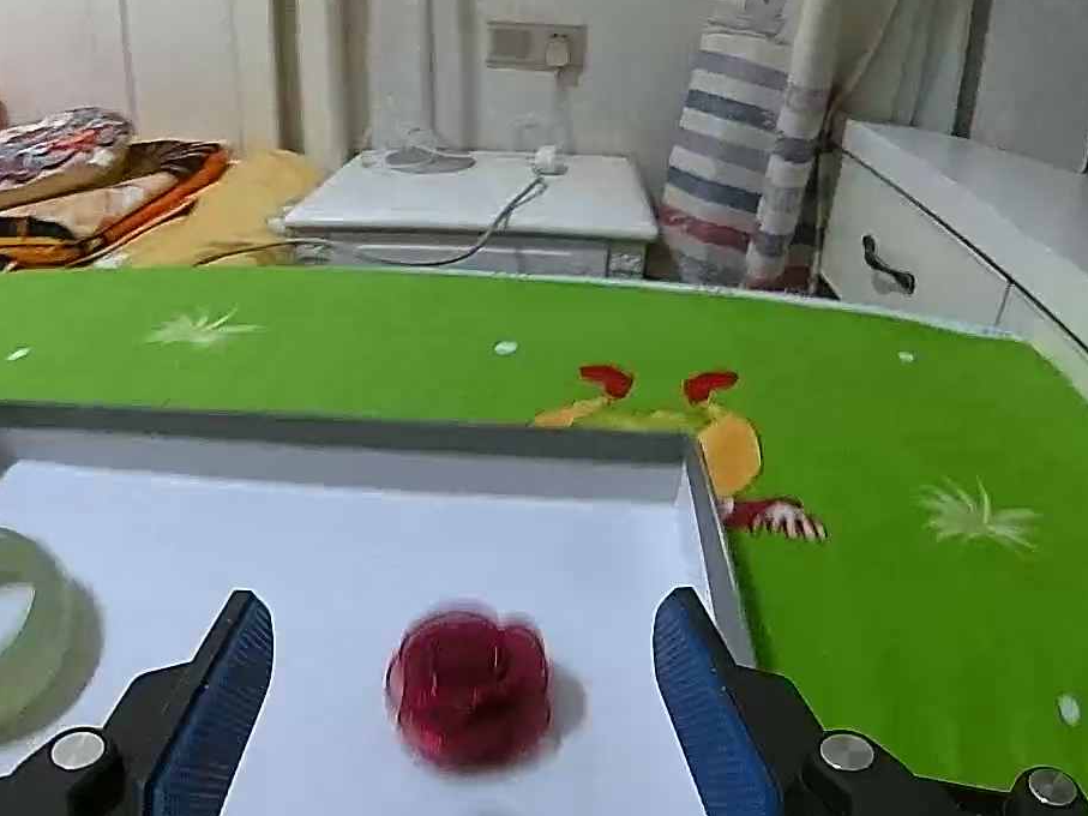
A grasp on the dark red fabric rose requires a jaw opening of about 4.0 cm.
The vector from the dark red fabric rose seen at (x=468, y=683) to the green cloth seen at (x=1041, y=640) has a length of 20.5 cm.
